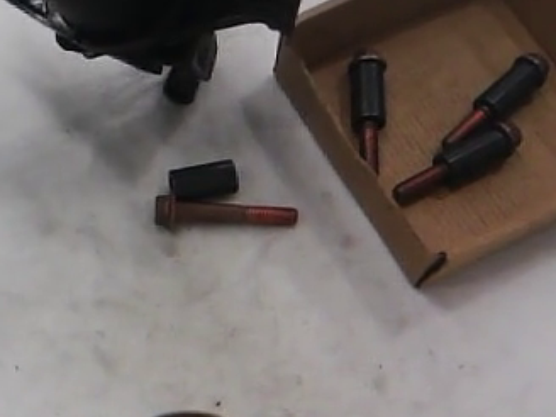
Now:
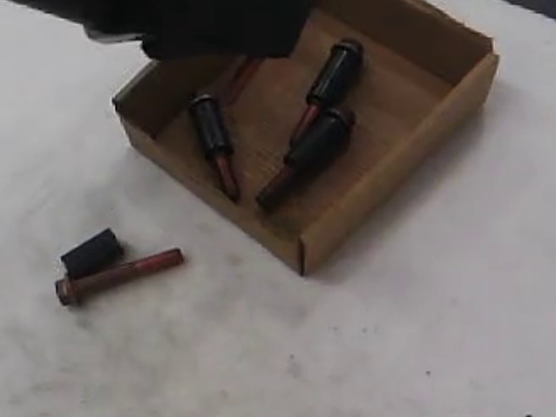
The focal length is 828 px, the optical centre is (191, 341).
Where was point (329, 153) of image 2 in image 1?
[482, 168]
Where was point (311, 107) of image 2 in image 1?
[477, 112]
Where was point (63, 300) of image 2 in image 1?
[158, 219]
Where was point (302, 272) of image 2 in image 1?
[418, 282]
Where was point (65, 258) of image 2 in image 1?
[174, 174]
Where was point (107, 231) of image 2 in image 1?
[229, 162]
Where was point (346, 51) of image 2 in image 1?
[532, 67]
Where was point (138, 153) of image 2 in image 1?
[277, 87]
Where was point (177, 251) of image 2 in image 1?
[293, 212]
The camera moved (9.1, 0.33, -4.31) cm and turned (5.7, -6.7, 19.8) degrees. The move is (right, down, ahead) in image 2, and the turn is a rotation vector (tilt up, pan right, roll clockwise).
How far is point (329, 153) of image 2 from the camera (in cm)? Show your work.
Match in image 1: (482, 168)
Lens distortion: small
Corrected for the turn = (482, 168) rotated by (-5.7, 6.7, -19.8) degrees = (521, 139)
Disparity in x = 521 − 329 = 192 px
Pixels from centre = 521 − 191 = 330 px
Depth = (focal length × move right − pixels from centre × move ahead) ÷ disparity = (828 × 9.1 − 330 × (-4.31)) ÷ 192 = (7534.8 − (-1422.3)) ÷ 192 = 8957.1 ÷ 192 = 46.7 cm
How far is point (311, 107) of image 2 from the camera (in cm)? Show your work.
Match in image 1: (477, 112)
Lens distortion: small
Corrected for the turn = (477, 112) rotated by (-5.7, 6.7, -19.8) degrees = (495, 89)
Disparity in x = 495 − 311 = 184 px
Pixels from centre = 495 − 191 = 304 px
Depth = (focal length × move right − pixels from centre × move ahead) ÷ disparity = (828 × 9.1 − 304 × (-4.31)) ÷ 184 = (7534.8 − (-1310.24)) ÷ 184 = 8845.04 ÷ 184 = 48.1 cm
